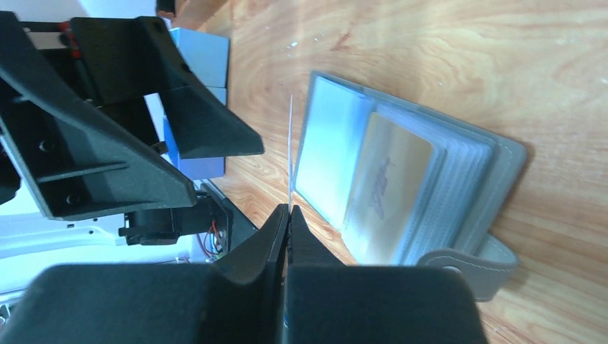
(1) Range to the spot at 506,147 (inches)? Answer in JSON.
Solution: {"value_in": 4.9}
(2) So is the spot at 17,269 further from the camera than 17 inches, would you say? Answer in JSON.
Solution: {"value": true}
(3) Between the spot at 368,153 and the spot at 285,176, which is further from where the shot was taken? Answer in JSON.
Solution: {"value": "spot at 285,176"}
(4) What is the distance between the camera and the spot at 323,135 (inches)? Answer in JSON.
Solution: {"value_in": 8.7}
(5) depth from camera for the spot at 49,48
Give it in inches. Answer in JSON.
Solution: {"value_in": 6.6}
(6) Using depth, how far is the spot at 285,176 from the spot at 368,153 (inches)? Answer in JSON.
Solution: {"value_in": 5.8}
